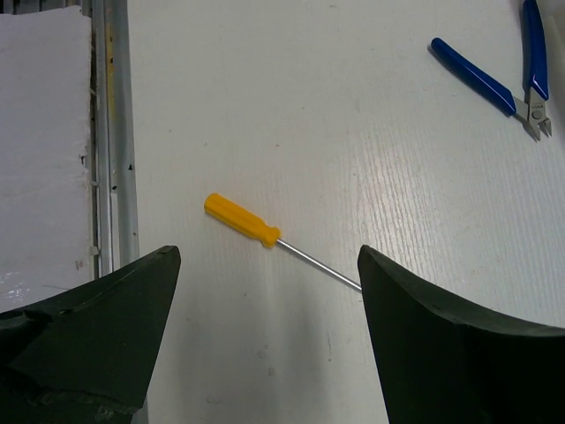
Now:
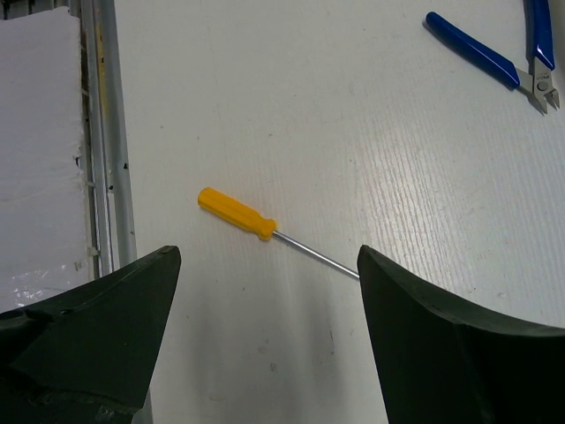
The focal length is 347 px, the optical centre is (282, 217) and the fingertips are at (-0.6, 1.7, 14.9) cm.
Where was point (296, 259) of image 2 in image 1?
[298, 267]
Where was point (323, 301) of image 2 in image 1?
[323, 310]
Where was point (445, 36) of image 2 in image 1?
[448, 61]
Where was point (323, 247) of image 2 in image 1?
[325, 257]
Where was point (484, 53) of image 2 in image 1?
[484, 80]
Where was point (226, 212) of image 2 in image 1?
[231, 218]
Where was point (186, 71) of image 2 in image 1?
[196, 76]
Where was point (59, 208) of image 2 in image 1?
[62, 206]
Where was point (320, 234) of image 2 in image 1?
[322, 244]
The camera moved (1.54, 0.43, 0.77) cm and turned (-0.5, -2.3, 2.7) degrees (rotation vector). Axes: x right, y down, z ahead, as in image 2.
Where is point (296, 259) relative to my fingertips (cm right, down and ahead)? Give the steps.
Same point in image 1: (298, 267)
Lens distortion: small
With the camera's turn undone = (298, 267) rotated by (0.5, 2.3, -2.7) degrees = (314, 263)
Shift in x = 314 - 296 = 18 px
Pixels from centre = 314 - 282 = 32 px
Depth = (focal length * move right - pixels from centre * move ahead) / shift = (347 * 1.54 - 32 * 0.77) / 18 = (534.38 - 24.64) / 18 = 509.74 / 18 = 28.3 cm
Right of the camera = (x - centre x) * depth / focal length = (296 - 282) * 28.3 / 347 = 1.1 cm
Down from the camera = (y - centre y) * depth / focal length = (259 - 217) * 28.3 / 347 = 3.4 cm
From the fingertips = (right, down, depth) - fingertips = (1.1, 3.4, 28.3) - (-0.6, 1.7, 14.9) = (1.7, 1.7, 13.4) cm
Would the fingertips close on that exact spot? no
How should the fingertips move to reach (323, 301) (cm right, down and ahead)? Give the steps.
Same point in image 1: (323, 310)
Lens distortion: small
With the camera's turn undone = (323, 310) rotated by (0.5, 2.3, -2.7) degrees = (341, 305)
Shift in x = 341 - 323 = 18 px
Pixels from centre = 341 - 282 = 59 px
Depth = (focal length * move right - pixels from centre * move ahead) / shift = (347 * 1.54 - 59 * 0.77) / 18 = (534.38 - 45.43) / 18 = 488.95 / 18 = 27.2 cm
Right of the camera = (x - centre x) * depth / focal length = (323 - 282) * 27.2 / 347 = 3.2 cm
Down from the camera = (y - centre y) * depth / focal length = (301 - 217) * 27.2 / 347 = 6.6 cm
From the fingertips = (right, down, depth) - fingertips = (3.2, 6.6, 27.2) - (-0.6, 1.7, 14.9) = (3.8, 4.9, 12.3) cm
Would the fingertips close on that exact spot? no
